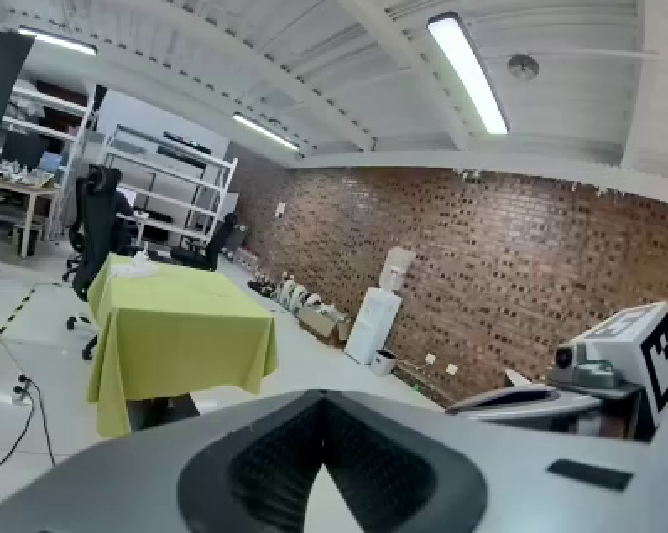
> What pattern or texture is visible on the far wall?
The wall has a brick pattern in mixed shades of brown, with darker and lighter bricks scattered across it.
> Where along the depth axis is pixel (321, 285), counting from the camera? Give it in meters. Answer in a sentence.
From where the picture was taken, pixel (321, 285) is about 3.80 m away.
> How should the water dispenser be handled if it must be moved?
Remove the bottle first and keep it upright.
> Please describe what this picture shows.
The picture shows a tilted, wide-angle view of an indoor workspace with a cloth-covered table, office chairs, white shelving, a water dispenser and ceiling lights, with part of a gripper in the foreground.
